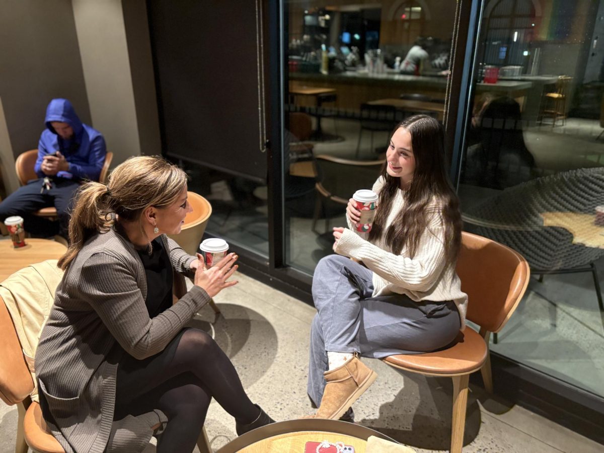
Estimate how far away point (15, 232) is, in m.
2.412
